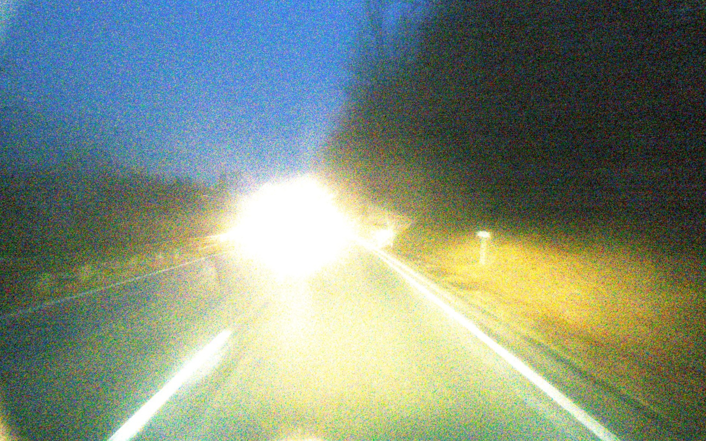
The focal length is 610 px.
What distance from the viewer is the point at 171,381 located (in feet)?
19.0

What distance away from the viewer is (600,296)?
30.2ft

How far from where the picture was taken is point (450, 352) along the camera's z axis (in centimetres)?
714

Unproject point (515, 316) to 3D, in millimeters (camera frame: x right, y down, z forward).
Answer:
(2443, 1378, 9142)

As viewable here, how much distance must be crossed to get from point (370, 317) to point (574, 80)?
1168 cm

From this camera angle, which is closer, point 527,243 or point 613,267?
point 613,267

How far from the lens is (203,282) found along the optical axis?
14.5m

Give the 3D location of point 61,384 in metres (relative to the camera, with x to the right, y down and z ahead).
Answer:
(-2.69, 1.44, 5.62)

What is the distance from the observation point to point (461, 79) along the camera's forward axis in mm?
25015

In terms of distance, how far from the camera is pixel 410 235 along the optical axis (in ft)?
120

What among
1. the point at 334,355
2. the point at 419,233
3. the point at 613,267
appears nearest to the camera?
the point at 334,355

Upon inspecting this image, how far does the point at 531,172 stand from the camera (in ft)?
78.6

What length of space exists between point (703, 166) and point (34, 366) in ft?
41.7

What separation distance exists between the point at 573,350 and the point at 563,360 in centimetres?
51

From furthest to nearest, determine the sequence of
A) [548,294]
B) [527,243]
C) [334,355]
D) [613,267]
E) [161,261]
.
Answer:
1. [161,261]
2. [527,243]
3. [548,294]
4. [613,267]
5. [334,355]

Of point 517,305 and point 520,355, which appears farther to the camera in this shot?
point 517,305

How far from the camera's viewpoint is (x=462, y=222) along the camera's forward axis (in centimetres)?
2745

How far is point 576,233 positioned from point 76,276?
477 inches

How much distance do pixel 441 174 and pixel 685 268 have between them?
3300 centimetres

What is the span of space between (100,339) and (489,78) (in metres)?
17.9

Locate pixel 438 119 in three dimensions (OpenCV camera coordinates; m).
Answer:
(5.04, -5.64, 35.61)

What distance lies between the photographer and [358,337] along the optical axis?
795cm
